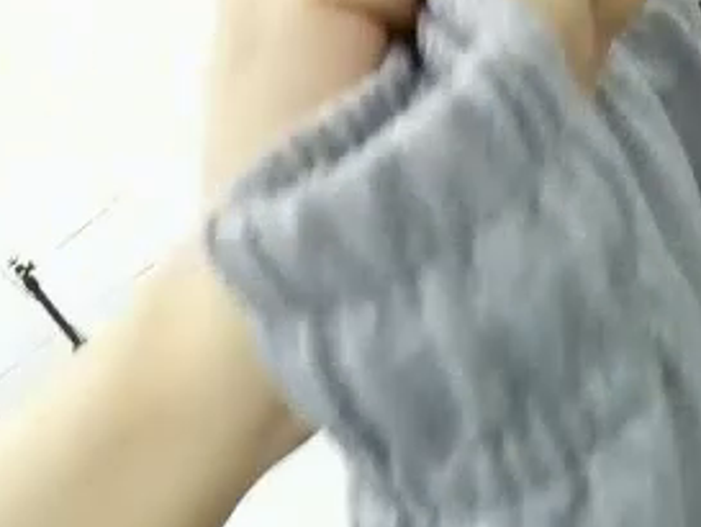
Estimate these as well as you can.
estimated depth of pixel column 37, row 348: 2.14m.
range to pixel column 204, row 6: 1.51m.
estimated 3D distance, pixel column 204, row 6 to pixel column 116, row 294: 0.69m.
pixel column 121, row 70 distance from lens: 1.63m.
pixel column 116, row 294 depth from viewpoint: 1.94m.
d(pixel column 121, row 70, pixel column 37, row 348): 0.81m.
